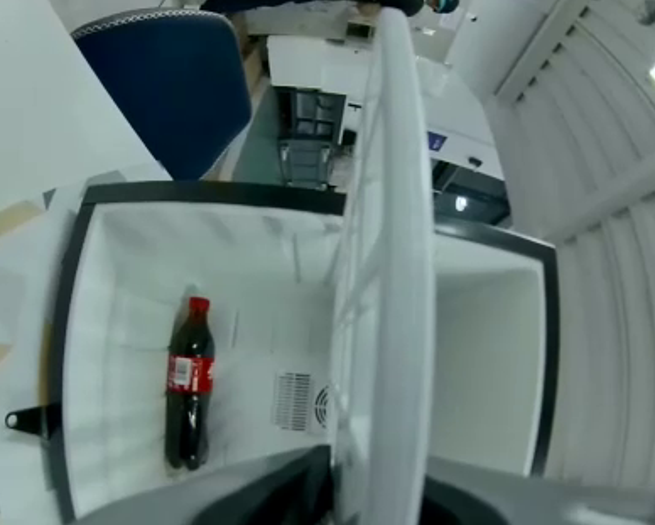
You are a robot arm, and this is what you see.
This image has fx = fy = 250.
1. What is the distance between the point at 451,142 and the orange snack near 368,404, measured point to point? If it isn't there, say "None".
None
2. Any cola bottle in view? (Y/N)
Y
